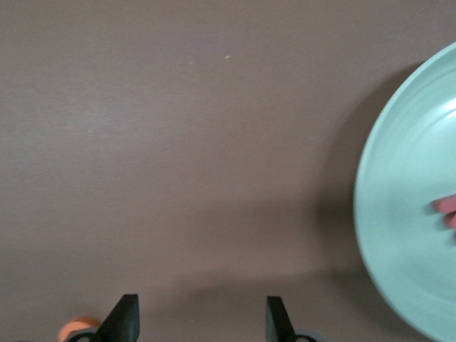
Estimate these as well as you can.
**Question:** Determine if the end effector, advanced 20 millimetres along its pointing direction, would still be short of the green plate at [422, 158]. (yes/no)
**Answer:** yes

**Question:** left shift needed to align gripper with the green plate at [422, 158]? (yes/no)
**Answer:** no

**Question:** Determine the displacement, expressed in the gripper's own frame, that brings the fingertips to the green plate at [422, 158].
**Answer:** 140 millimetres right, 80 millimetres up and 47 millimetres forward

